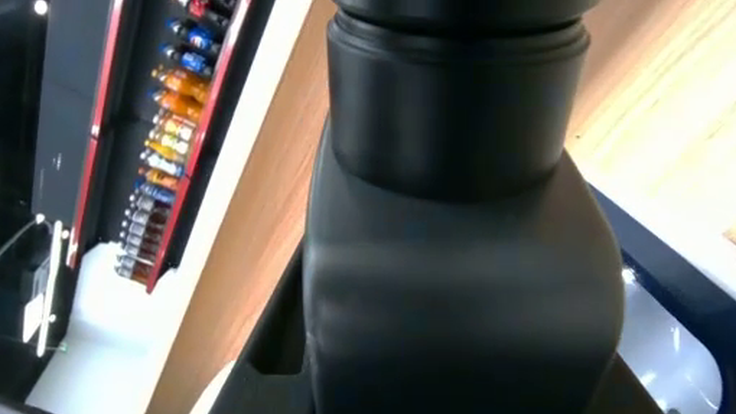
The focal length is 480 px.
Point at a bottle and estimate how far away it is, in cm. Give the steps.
Pixel: (189, 58)
Edges: (161, 45), (213, 71)
Apparent span = √((213 − 161)² + (71 − 45)²) = 58 px
True span ≈ 21.8 cm
Depth = focal length × true span ÷ apparent span = 480 × 21.8 ÷ 58 = 180.4 cm
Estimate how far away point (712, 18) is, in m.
0.215
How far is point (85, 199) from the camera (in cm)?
200.4
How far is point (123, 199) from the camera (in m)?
2.086
